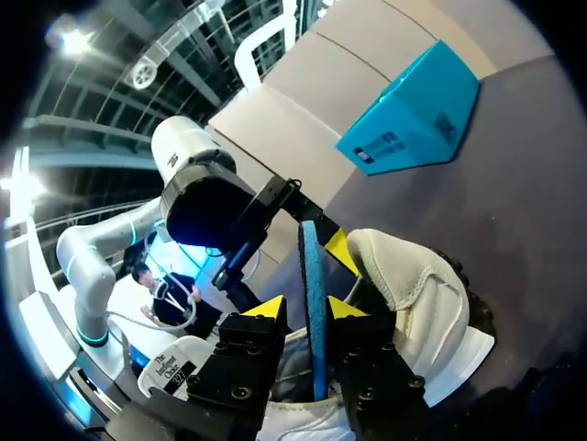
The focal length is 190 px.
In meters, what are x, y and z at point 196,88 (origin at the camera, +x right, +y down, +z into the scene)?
(-2.727, -3.411, 3.307)

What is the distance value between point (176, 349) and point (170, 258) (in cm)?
210.7

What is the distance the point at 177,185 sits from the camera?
0.12 meters

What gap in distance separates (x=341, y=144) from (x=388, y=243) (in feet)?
1.60

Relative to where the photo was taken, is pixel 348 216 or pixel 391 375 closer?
pixel 391 375

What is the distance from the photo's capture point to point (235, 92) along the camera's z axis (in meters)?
4.39

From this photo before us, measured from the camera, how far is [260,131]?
1.47 metres

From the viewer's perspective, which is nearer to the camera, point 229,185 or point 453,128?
point 229,185

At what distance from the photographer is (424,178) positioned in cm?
28.2

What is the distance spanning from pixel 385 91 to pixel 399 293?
2.270 ft

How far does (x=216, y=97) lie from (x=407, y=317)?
6115 mm

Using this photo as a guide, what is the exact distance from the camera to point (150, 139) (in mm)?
3235

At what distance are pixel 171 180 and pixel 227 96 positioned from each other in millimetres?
6094

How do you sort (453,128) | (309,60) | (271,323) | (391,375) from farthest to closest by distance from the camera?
(309,60)
(453,128)
(271,323)
(391,375)

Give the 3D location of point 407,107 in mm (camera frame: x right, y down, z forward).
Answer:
(146, -172, 212)

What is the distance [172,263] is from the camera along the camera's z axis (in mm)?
1694

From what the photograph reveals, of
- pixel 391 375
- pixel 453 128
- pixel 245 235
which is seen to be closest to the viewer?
pixel 391 375

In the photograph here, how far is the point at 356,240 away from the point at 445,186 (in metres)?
0.22

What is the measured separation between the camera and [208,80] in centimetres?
339.0

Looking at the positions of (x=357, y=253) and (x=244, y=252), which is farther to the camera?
(x=244, y=252)

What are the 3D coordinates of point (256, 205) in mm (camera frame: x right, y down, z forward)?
(-45, -18, 167)

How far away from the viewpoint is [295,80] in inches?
58.63

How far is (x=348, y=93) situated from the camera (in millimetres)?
1486
